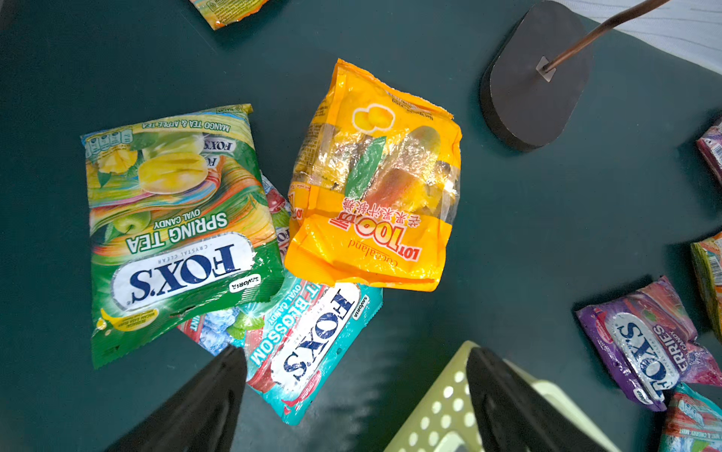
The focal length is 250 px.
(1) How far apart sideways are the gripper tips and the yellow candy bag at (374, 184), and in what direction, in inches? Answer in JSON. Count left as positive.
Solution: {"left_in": -0.6}
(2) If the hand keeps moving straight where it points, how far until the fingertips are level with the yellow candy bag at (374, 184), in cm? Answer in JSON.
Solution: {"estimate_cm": 14.3}
